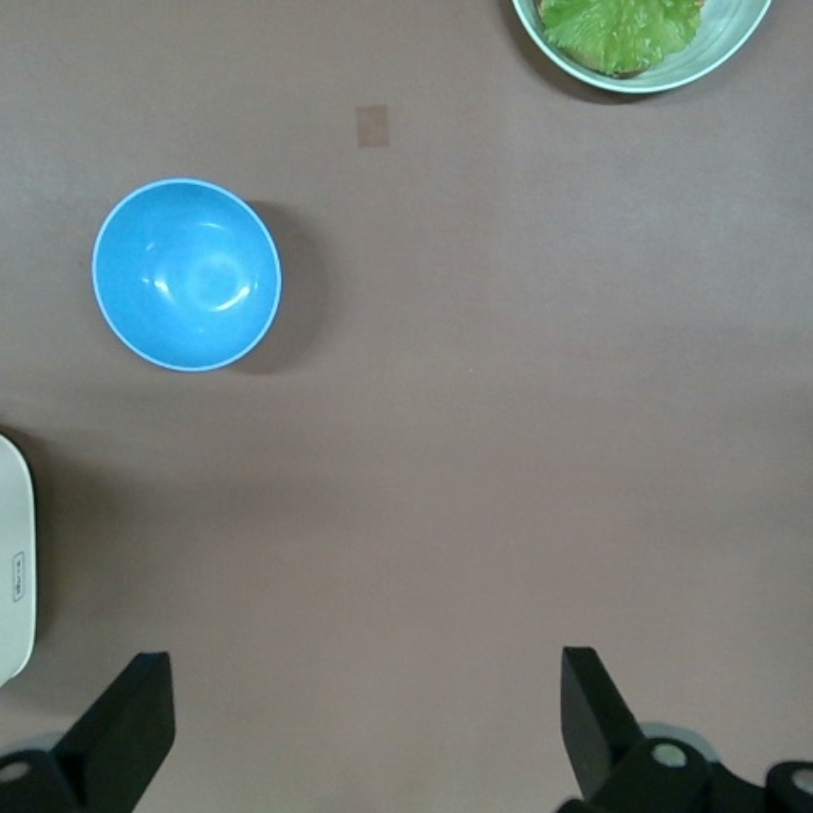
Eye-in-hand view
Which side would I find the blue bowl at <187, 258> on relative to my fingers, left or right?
left
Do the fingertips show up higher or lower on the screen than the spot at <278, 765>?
higher
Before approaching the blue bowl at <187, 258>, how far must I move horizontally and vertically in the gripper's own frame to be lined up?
left: 16cm / up: 15cm
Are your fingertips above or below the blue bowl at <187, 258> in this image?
below
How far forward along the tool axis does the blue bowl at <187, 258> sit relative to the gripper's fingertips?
35cm
